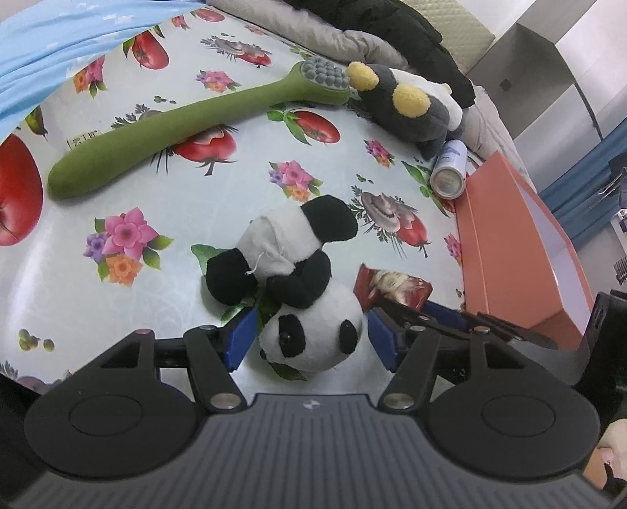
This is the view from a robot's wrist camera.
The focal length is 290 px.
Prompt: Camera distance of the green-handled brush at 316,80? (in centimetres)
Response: 37

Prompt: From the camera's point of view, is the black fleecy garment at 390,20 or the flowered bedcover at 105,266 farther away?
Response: black fleecy garment

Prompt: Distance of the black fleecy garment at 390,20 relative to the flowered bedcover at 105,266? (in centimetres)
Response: 75

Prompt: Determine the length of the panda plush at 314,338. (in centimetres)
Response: 6

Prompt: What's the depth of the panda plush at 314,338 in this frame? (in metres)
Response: 0.15

